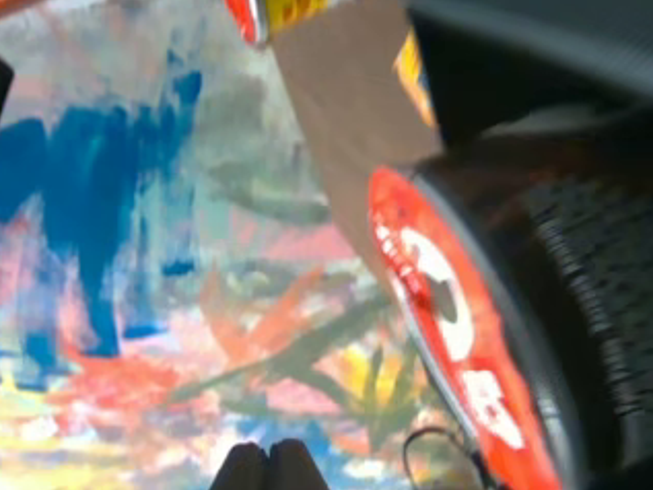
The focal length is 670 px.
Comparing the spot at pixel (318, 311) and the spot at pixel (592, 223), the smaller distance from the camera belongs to the spot at pixel (592, 223).
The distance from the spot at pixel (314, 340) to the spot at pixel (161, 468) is 0.46 metres.
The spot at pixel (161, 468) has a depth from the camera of 1.48 metres.
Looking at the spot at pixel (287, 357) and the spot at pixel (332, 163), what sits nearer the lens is the spot at pixel (332, 163).
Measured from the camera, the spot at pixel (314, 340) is 1.42 metres away.
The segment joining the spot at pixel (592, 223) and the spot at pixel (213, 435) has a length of 1.47 metres.
